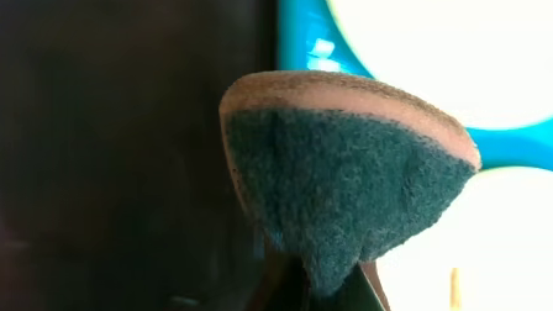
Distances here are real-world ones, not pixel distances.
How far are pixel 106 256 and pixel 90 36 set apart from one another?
111 mm

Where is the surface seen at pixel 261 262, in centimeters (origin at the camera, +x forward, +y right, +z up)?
(22.9, -0.8, -5.9)

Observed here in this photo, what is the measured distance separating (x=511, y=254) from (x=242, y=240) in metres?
0.16

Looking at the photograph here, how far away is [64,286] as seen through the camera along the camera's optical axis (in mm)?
221

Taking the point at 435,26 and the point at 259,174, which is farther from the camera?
the point at 435,26

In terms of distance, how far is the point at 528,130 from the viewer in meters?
0.23

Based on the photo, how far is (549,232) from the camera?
23.2 cm

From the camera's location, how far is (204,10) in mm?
202

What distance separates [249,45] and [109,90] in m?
0.07

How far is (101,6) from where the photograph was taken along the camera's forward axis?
198 mm

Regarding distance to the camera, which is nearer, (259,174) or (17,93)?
(259,174)

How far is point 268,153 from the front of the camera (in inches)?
2.98

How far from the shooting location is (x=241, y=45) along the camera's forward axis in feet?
0.68

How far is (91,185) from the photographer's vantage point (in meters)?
0.21

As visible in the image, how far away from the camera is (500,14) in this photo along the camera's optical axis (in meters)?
0.21

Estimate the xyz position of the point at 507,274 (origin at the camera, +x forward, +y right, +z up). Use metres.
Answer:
(0.238, 0.144, -0.075)

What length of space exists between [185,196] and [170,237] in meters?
0.02

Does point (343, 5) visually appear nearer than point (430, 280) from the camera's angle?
Yes

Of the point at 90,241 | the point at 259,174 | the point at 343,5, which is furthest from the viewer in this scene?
the point at 90,241

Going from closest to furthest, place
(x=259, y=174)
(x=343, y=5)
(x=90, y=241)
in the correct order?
1. (x=259, y=174)
2. (x=343, y=5)
3. (x=90, y=241)

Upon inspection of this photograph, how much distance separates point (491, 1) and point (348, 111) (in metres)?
0.19

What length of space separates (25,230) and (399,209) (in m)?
0.20

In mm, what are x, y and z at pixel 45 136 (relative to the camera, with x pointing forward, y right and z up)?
(207, -111, 10)
